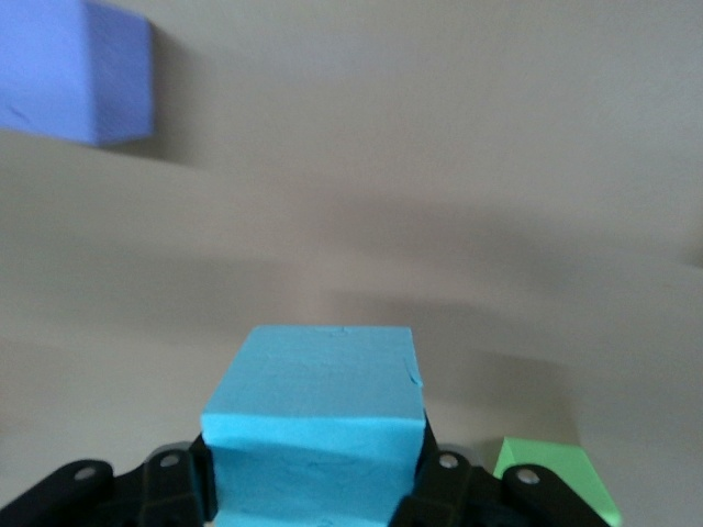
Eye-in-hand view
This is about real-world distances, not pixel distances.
Euclidean the spot at (258, 62)–the spot at (296, 486) - 213 mm
measured depth of the spot at (677, 283) - 270 mm
direct distance the spot at (572, 427)–the spot at (677, 283) - 126 mm
the spot at (296, 486) depth - 120 mm
closest between the spot at (452, 91) and the spot at (572, 427) - the spot at (452, 91)
